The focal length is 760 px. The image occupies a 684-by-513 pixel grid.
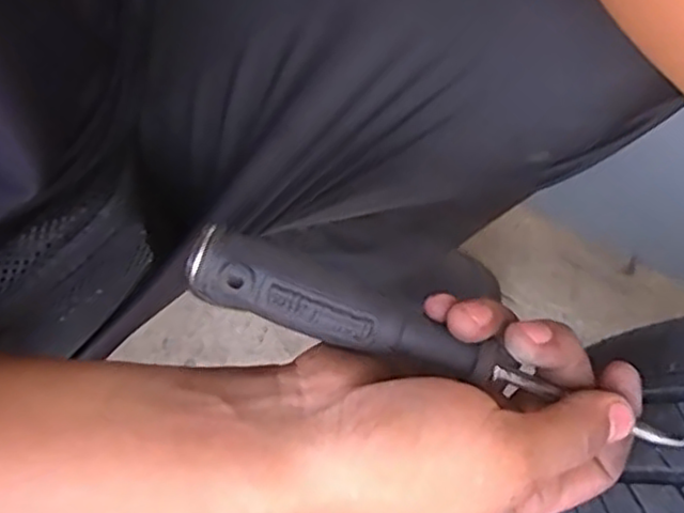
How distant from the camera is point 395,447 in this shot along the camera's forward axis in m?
0.243

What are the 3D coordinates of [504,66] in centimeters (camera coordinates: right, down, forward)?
(6.7, -7.8, 31.0)

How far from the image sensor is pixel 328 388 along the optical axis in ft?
0.874

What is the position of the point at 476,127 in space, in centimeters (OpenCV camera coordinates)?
(5.9, -5.7, 33.3)

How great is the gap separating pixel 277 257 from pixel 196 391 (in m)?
0.056

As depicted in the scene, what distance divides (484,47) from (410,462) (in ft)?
0.554

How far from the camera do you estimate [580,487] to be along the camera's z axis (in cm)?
28.8

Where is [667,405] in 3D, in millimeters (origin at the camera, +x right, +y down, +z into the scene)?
(130, 60, 301)

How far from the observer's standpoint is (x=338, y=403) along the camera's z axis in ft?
0.850

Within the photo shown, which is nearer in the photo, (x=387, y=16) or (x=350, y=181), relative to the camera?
(x=387, y=16)

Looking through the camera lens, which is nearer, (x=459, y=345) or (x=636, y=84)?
(x=459, y=345)

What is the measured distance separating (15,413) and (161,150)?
0.187 meters

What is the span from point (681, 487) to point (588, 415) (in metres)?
0.055

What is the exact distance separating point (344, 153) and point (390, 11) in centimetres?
7.0

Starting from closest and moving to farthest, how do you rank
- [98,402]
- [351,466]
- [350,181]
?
[351,466] → [98,402] → [350,181]

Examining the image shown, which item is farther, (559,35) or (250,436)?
(559,35)

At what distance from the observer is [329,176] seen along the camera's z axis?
0.371m

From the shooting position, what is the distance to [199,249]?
0.922ft

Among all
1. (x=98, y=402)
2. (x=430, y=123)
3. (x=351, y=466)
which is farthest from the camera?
(x=430, y=123)

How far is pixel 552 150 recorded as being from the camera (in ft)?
1.146

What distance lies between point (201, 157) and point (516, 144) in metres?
0.168

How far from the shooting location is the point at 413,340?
28.2 centimetres

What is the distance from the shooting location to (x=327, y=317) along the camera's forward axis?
273mm
